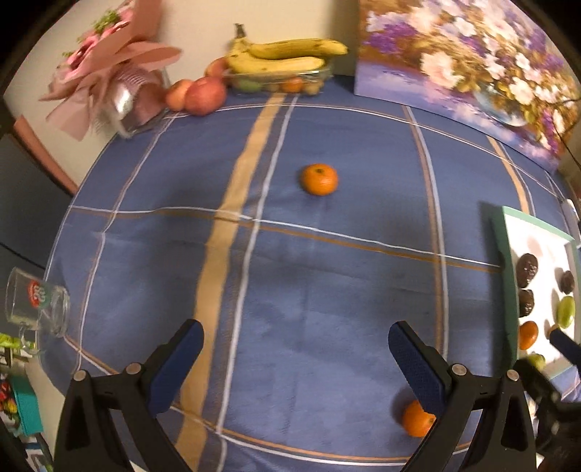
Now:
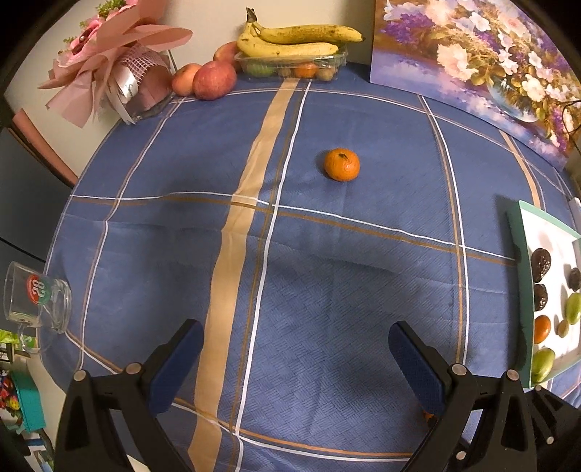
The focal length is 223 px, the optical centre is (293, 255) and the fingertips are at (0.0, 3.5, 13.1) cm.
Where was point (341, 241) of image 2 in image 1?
[318, 253]
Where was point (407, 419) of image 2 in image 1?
[384, 424]
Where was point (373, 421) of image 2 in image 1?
[350, 425]
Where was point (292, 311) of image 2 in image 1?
[270, 318]
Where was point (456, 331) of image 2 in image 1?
[434, 339]
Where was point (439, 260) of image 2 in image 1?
[416, 269]
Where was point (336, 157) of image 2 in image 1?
[313, 172]
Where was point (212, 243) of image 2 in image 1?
[198, 255]
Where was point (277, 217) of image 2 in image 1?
[257, 230]
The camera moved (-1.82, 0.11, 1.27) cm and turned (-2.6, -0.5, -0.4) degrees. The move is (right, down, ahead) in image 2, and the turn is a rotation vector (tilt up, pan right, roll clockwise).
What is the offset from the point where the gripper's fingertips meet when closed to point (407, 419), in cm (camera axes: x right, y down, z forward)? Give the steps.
Match in image 1: (384, 424)
Lens distortion: too large to triangulate
Estimated depth ≈ 13.7 cm
Right of the camera ≈ 10.0 cm
Down from the camera ≈ 14.4 cm
Offset = (right, down, depth) - fingertips = (10.0, 14.4, 13.7) - (0.0, 3.5, 13.1) = (10.0, 10.9, 0.6) cm
Between the fingers? no
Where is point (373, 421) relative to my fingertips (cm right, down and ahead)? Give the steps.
Match in image 1: (350, 425)
Lens distortion: too large to triangulate
Estimated depth ≈ 14.1 cm
Right of the camera ≈ 6.8 cm
Down from the camera ≈ 14.1 cm
Offset = (right, down, depth) - fingertips = (6.8, 14.1, 14.1) - (0.0, 3.5, 13.1) = (6.8, 10.6, 1.0) cm
Between the fingers? no
